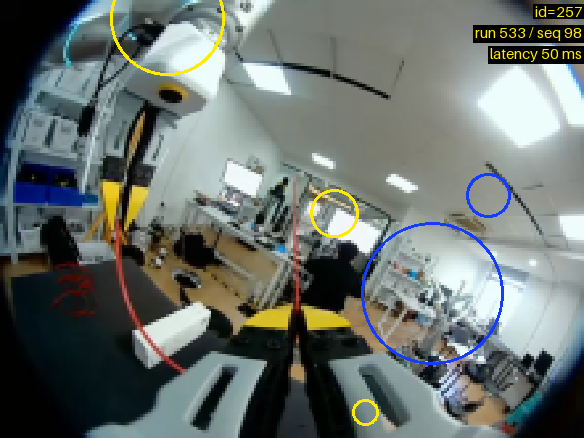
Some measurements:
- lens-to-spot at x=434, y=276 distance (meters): 4.05
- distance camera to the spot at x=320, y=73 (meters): 1.52
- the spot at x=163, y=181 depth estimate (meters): 2.30
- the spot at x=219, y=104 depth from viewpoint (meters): 2.50
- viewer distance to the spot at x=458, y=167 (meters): 1.68
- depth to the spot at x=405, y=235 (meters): 4.24
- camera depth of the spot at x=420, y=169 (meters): 2.39
